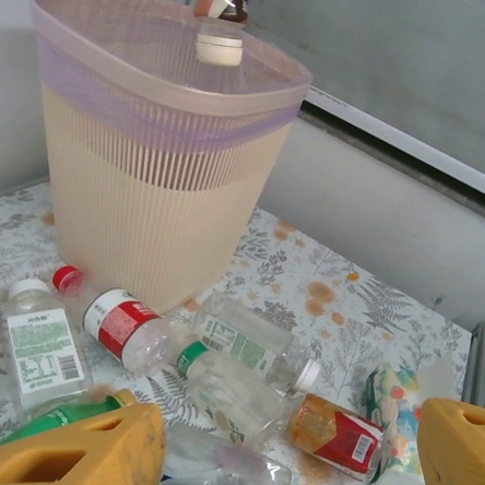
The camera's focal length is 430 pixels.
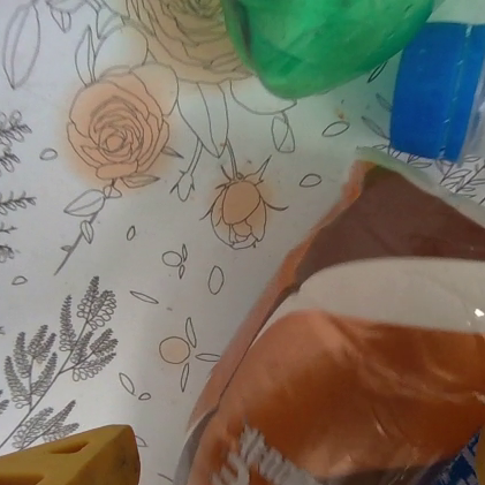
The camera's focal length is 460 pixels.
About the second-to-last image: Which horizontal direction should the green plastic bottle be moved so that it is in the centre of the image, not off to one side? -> Right
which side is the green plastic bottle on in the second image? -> Right
